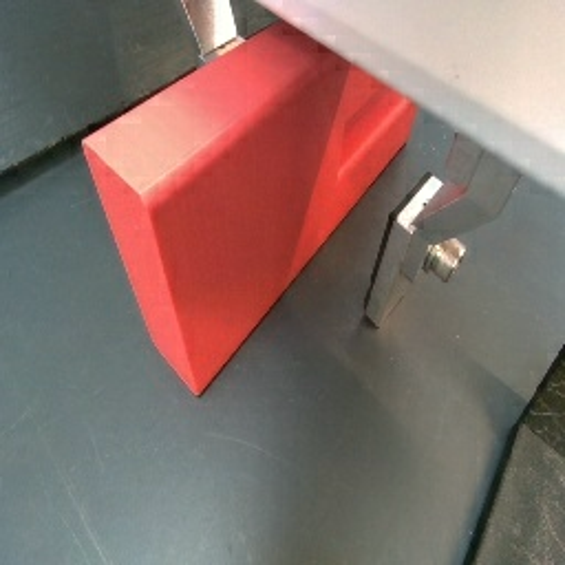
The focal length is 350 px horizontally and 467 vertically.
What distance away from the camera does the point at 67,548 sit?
0.093 meters

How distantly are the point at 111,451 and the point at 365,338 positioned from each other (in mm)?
89

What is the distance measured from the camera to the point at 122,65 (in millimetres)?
185

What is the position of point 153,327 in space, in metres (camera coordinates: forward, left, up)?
(0.111, 0.039, -0.010)

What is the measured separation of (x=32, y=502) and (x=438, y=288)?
0.486 feet

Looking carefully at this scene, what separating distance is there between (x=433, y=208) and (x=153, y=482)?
0.331 feet

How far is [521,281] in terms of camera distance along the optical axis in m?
0.141

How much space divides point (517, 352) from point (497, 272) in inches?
1.15

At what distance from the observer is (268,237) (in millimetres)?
108

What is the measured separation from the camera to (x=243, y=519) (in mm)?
97

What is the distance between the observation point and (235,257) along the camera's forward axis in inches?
3.86

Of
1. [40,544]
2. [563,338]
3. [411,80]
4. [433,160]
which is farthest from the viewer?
[433,160]

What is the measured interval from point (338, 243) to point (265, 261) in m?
0.048

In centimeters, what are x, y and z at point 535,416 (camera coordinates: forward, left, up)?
(10.2, -7.8, -2.9)

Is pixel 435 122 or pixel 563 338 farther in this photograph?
pixel 435 122

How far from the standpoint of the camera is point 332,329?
128 mm

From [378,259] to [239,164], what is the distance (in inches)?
2.35

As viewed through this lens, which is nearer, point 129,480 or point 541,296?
point 129,480

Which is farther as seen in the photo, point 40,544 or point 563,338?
point 563,338

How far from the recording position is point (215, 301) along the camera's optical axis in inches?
3.89

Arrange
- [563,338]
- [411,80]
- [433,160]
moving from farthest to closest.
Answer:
1. [433,160]
2. [563,338]
3. [411,80]

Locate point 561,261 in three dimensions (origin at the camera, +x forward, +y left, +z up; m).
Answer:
(0.146, -0.122, 0.007)

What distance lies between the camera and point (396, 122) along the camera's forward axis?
0.161m
